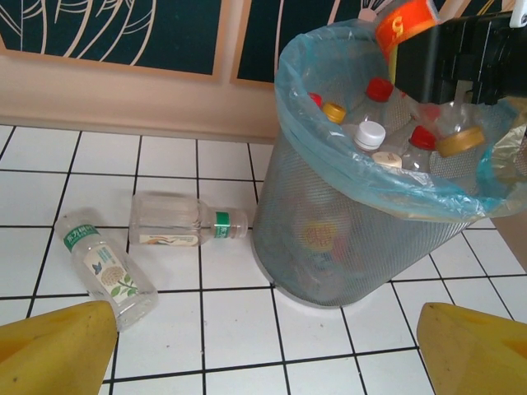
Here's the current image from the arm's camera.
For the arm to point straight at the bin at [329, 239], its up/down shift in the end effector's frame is 112 millimetres down.
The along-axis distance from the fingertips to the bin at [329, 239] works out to 211 millimetres.
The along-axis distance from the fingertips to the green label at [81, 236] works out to 266 millimetres.
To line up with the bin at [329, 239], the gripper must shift right.
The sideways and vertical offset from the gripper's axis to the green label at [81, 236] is 226 millimetres to the left and 146 millimetres down.
